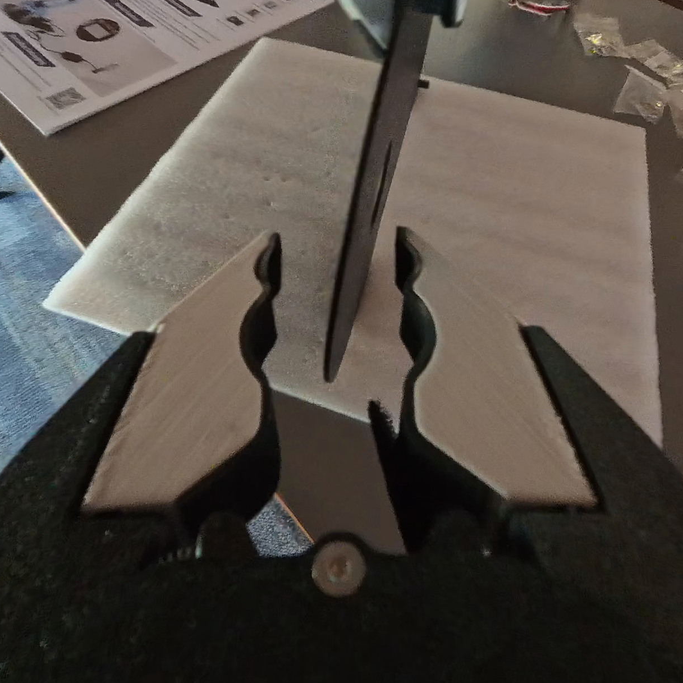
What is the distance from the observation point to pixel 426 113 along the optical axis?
0.316 m

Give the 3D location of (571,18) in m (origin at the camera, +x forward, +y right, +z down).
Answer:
(0.390, 0.221, -0.312)

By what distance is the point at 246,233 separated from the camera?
262mm

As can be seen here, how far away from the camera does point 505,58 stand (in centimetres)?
35.7

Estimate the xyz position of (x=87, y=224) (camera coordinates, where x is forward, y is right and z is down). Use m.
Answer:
(0.265, -0.152, -0.074)

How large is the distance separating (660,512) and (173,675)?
62 mm

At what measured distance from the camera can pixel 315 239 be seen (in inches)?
10.29

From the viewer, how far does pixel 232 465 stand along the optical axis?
0.070 m

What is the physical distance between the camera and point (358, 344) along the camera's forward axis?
235 millimetres

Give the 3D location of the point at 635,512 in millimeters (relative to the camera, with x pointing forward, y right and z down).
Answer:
(65, 40, 22)

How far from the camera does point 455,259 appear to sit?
10.24 inches

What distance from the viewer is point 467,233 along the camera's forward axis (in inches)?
10.59

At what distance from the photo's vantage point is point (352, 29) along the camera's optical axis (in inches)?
14.48
